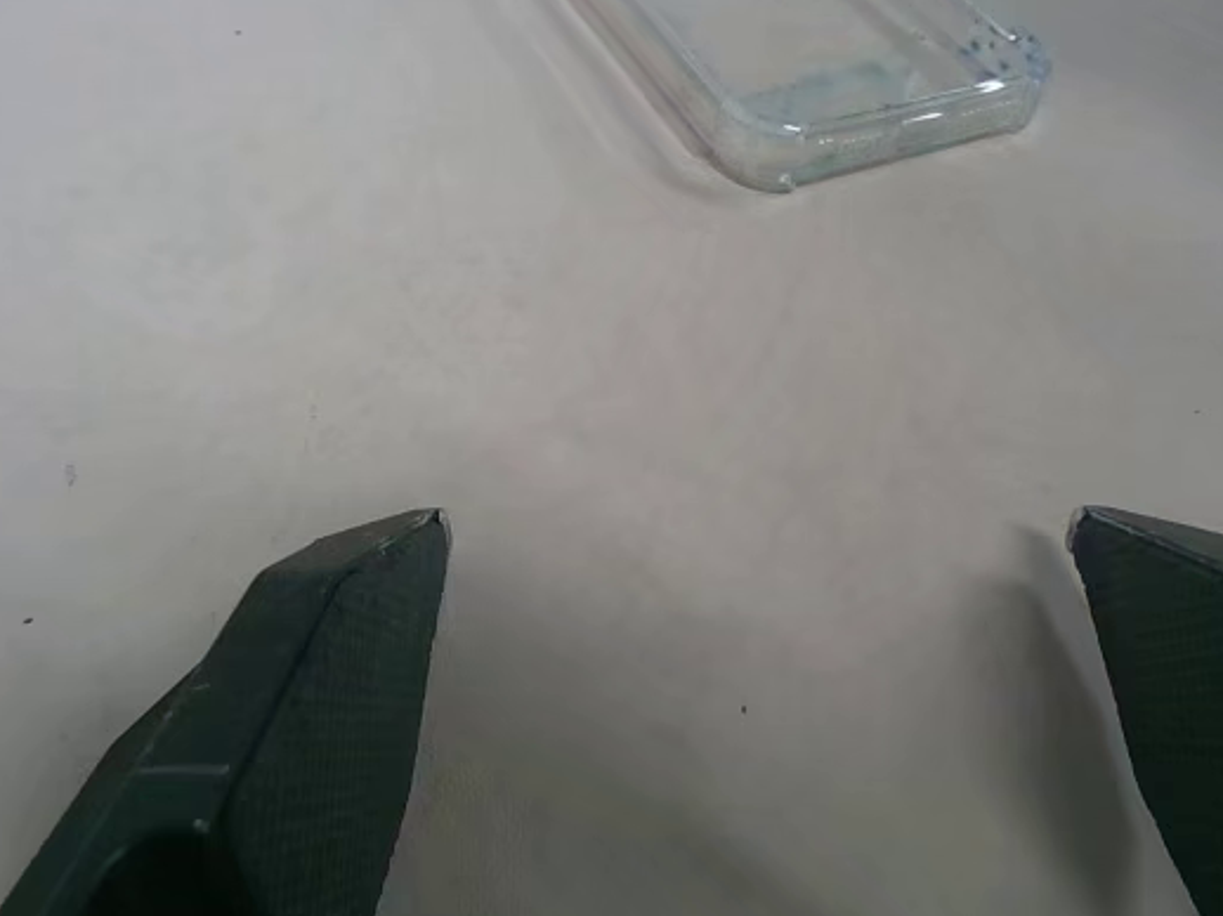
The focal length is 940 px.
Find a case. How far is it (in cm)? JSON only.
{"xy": [806, 53], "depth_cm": 16.1}
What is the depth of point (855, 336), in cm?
12.9
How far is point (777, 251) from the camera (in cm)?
13.8
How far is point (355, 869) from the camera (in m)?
0.071
